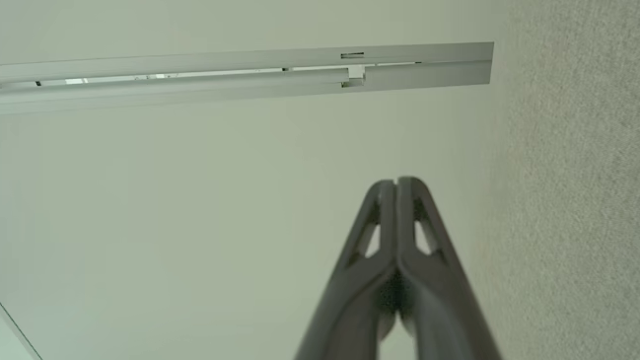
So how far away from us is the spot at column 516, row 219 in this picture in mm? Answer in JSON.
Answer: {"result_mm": 339}
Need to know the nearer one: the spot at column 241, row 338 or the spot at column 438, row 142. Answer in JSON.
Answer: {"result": "spot at column 438, row 142"}
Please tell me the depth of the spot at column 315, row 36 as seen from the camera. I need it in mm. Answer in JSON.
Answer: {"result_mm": 706}
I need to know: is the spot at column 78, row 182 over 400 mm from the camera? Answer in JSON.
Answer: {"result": true}
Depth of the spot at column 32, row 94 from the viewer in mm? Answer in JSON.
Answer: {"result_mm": 736}
